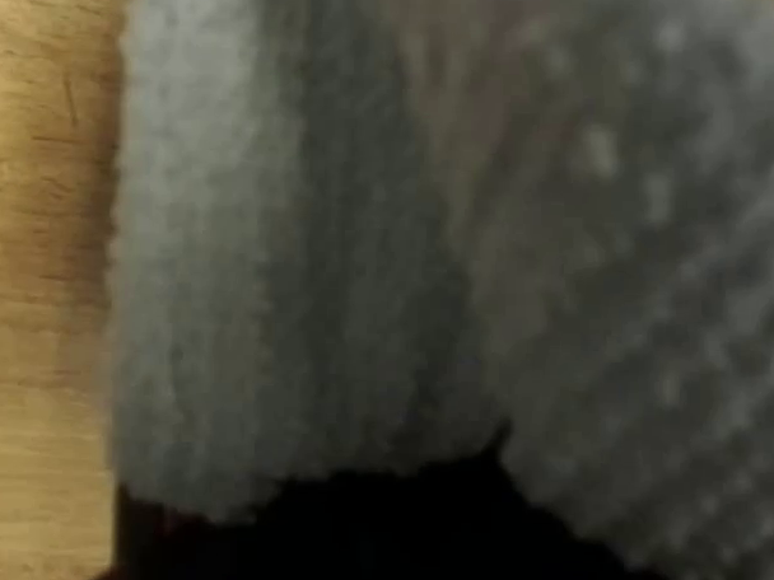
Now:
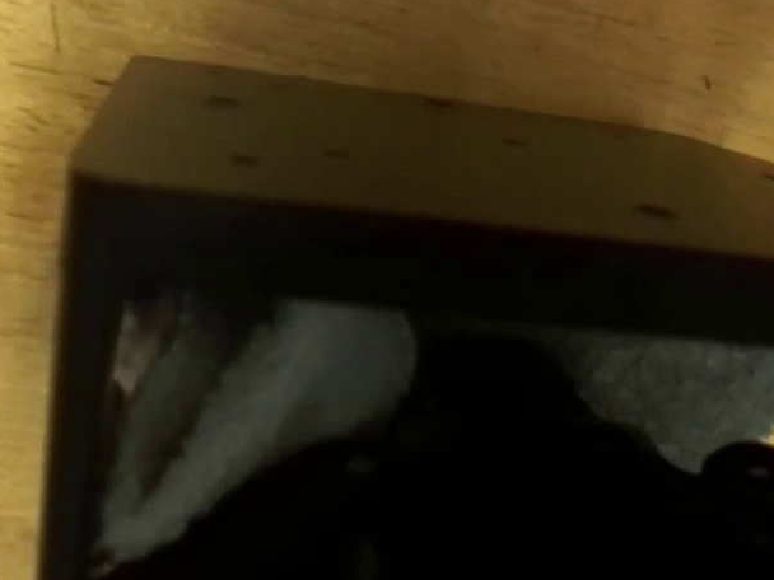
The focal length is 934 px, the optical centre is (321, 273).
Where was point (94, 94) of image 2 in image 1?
[110, 160]
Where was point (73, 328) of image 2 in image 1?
moved
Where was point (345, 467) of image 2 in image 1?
on the gripper
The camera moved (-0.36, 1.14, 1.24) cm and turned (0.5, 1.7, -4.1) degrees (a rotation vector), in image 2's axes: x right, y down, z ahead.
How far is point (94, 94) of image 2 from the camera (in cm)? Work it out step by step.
Match in image 1: (110, 160)
Lens distortion: small
Without the rotation = (110, 160) rotated by (-0.5, -1.7, 4.1) degrees = (89, 152)
Shift in y = 152 − 94 = 58 px
Pixels from centre = 152 − 273 = -121 px
Depth = (focal length × move down − pixels from centre × move ahead) ÷ shift = (934 × 1.14 − (-121) × 1.24) ÷ 58 = (1064.76 − (-150.04)) ÷ 58 = 1214.8 ÷ 58 = 20.9 cm
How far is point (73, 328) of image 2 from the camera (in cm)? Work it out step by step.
Match in image 1: it moved, so can't triangulate
Depth ≈ 9.1 cm
